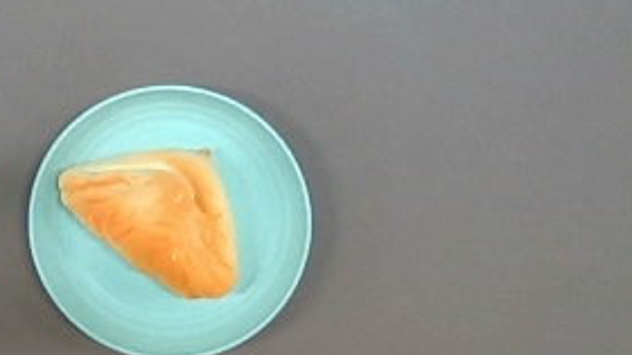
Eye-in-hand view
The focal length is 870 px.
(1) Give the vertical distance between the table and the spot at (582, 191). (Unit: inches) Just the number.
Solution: 0
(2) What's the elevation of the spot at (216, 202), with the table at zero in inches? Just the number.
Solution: 1
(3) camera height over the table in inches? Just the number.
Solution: 25
